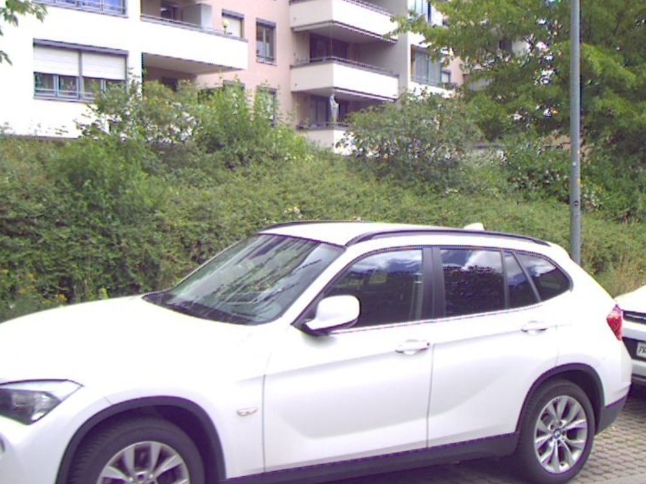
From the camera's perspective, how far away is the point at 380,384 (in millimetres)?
4574

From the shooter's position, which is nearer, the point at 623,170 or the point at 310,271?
the point at 310,271

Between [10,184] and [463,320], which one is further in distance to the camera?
[10,184]

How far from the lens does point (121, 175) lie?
8.72 meters

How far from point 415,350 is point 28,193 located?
505 cm

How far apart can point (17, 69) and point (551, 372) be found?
2246 cm

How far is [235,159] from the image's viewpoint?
445 inches

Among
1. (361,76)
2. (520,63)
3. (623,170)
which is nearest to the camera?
(623,170)

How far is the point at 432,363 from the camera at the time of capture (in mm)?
4798

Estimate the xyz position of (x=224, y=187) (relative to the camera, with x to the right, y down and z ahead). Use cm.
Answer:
(-121, -63, 1032)

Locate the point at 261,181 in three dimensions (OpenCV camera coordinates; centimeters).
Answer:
(-78, -73, 1065)

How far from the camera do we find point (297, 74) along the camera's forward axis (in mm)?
37689

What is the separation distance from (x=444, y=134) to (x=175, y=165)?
3.69 m

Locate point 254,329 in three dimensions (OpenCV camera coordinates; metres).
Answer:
(-0.35, 0.43, 4.29)

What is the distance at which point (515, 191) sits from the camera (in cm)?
1390

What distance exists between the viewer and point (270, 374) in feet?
13.9

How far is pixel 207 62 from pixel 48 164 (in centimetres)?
2319

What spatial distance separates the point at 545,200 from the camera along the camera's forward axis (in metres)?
14.0

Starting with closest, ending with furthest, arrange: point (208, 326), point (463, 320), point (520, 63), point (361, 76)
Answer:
point (208, 326) → point (463, 320) → point (520, 63) → point (361, 76)

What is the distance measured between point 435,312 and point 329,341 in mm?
790

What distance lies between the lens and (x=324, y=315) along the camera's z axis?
172 inches

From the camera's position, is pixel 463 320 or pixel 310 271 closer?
pixel 310 271

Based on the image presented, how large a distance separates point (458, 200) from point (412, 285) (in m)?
7.65
